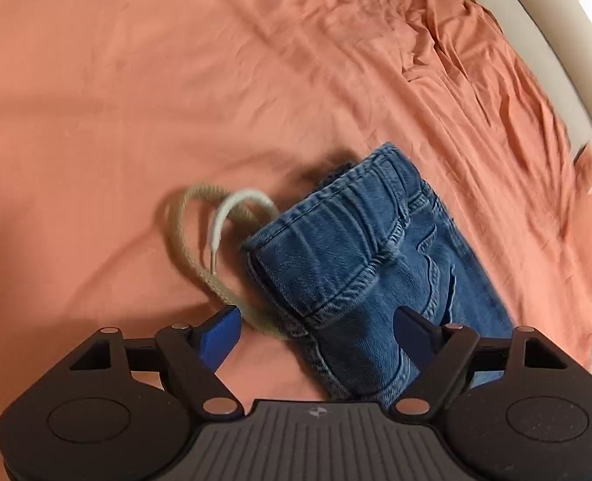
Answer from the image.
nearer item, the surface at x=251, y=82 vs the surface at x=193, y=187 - the surface at x=193, y=187
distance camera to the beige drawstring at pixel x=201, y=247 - 0.159 m
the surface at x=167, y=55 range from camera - 0.177 m
